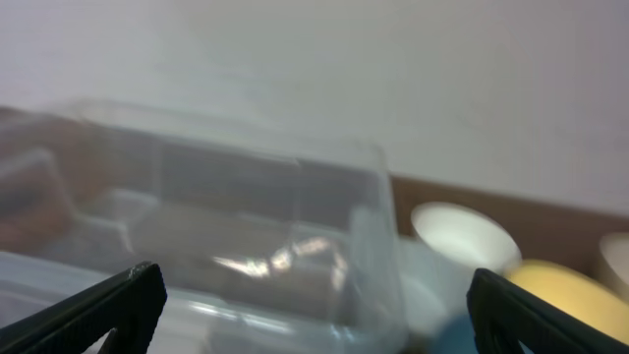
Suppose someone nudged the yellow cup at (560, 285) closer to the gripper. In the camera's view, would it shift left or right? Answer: Left.
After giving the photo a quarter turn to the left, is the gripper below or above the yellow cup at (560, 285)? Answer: Below.
